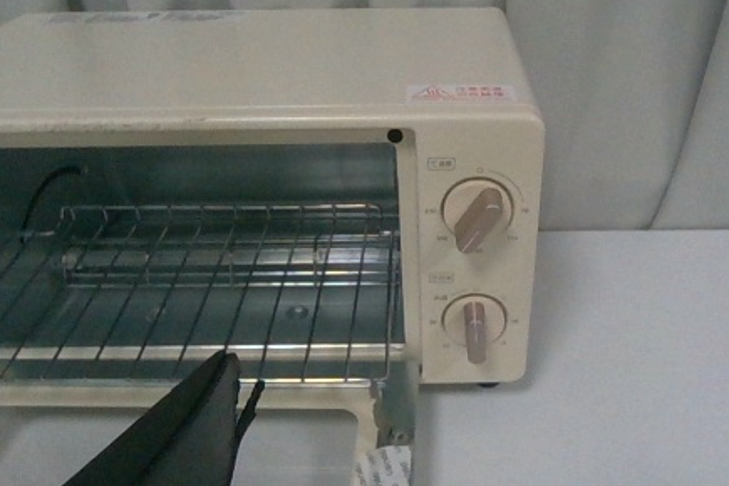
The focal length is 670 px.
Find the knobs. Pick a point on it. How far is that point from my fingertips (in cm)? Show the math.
Where the fingertips would meet: pixel (480, 355), depth ≈ 10.0 cm
Knobs: pixel (473, 215), depth ≈ 33.3 cm
Forward = object depth − fingertip depth = 33.3 − 10.0 = 23.3 cm
Right of the fingertips ≈ 1.5 cm
Down from the fingertips ≈ -1.8 cm
Distance = √(forward² + right² + down²) = √(23.3² + 1.5² + (-1.8)²) = 23.4 cm
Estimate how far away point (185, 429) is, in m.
0.08
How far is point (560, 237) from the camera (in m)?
0.58
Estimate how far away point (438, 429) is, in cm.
40.6
